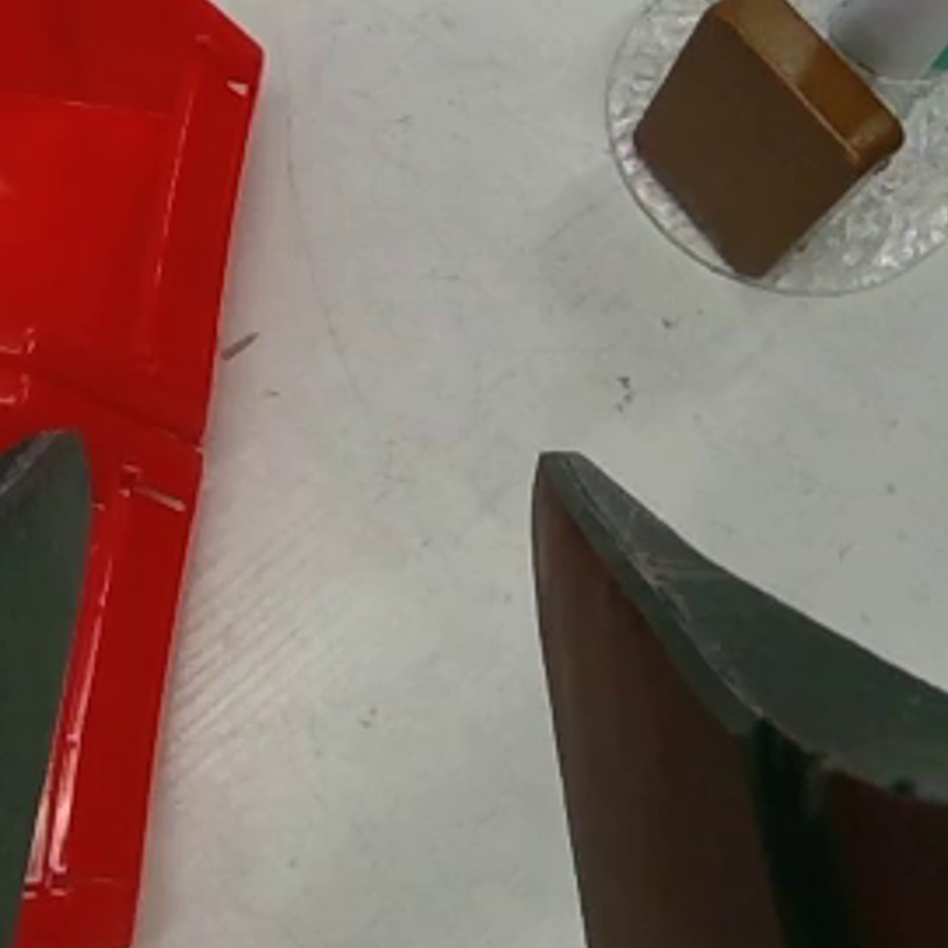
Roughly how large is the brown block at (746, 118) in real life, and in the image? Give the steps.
Actual size ≈ 5.8 cm
Edges: (682, 50), (831, 208)
Size in pixels = sqrt((831 - 682)^2 + (208 - 50)^2) = 217 px
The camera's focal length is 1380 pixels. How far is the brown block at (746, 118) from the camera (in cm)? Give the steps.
Distance from the camera = focal length * actual size / size in pixels = 1380 * 5.8 / 217 = 36.9 cm
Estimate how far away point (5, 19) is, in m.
0.38
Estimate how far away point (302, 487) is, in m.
0.38
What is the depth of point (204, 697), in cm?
36.1
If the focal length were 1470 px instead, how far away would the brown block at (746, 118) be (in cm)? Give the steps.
Distance from the camera = focal length * actual size / size in pixels = 1470 * 5.8 / 217 = 39.3 cm
